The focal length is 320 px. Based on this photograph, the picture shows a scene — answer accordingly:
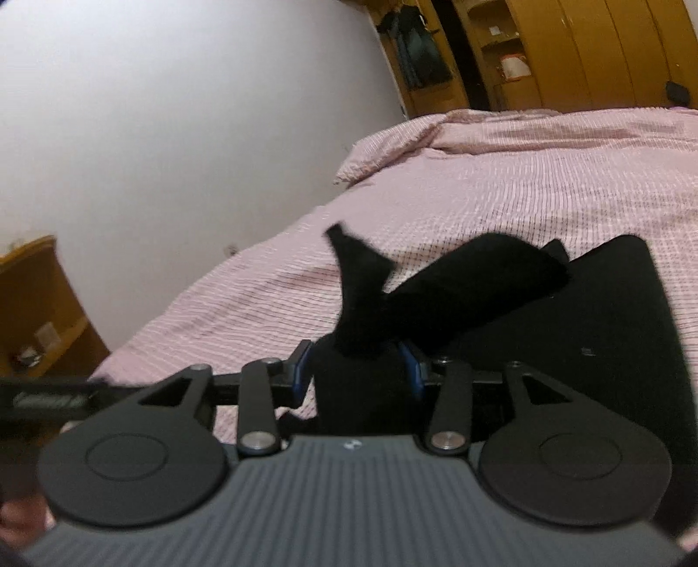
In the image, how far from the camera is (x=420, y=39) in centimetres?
235.3

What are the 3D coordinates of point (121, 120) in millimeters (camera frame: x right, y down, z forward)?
(-1117, -742, 1135)

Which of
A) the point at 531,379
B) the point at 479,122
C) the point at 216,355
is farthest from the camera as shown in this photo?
the point at 479,122

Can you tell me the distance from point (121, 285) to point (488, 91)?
3294 mm

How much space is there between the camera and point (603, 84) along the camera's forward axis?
159.5 centimetres

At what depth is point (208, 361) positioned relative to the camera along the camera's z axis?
33.3 cm

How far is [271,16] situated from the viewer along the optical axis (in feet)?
5.874

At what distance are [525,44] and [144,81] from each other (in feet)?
8.650

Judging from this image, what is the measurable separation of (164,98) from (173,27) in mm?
506

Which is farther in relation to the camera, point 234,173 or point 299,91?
point 299,91

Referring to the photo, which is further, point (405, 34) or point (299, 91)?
point (405, 34)

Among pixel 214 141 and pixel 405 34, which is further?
pixel 405 34

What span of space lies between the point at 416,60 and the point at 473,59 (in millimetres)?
614

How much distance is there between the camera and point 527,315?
0.172 m

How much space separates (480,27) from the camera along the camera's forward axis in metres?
2.282

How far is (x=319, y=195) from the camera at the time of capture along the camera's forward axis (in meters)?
2.225

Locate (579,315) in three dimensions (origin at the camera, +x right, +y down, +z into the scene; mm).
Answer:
(131, 23, 155)

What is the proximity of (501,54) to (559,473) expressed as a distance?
3308 mm

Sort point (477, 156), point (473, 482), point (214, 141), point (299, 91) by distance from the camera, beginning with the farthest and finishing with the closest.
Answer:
point (299, 91) → point (214, 141) → point (477, 156) → point (473, 482)

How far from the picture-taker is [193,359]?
13.61 inches

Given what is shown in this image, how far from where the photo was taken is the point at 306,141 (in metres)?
2.134

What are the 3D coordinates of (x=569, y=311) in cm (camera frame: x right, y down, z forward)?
(12.7, 2.2, 16.1)

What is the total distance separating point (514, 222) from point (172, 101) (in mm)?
1746
